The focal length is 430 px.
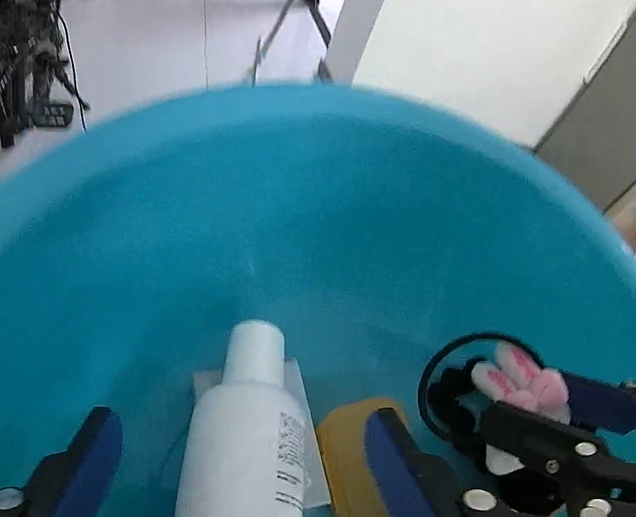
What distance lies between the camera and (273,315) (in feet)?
0.576

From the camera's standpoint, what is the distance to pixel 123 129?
0.412 ft

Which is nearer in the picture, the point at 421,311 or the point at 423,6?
the point at 421,311

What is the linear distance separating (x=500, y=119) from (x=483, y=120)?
3.15 inches

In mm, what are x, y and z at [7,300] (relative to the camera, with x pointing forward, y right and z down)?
(96, -87, 10)

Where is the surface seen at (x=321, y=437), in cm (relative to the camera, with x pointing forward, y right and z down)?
(17.0, 0.3, 7.5)

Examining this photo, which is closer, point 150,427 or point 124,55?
point 150,427

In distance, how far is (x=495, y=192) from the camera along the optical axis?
171 millimetres

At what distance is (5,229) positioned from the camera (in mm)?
94

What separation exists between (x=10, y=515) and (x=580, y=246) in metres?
0.218

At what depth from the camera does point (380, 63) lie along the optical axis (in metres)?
1.276

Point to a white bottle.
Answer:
[248, 465]

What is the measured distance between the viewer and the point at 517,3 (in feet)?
3.490

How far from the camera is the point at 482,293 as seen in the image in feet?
0.611

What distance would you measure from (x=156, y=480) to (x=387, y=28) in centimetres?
131.6

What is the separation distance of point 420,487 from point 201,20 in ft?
6.575

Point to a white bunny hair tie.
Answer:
[518,389]

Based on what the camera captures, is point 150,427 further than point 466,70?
No

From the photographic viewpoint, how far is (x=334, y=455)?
0.166 meters

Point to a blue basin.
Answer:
[51, 320]
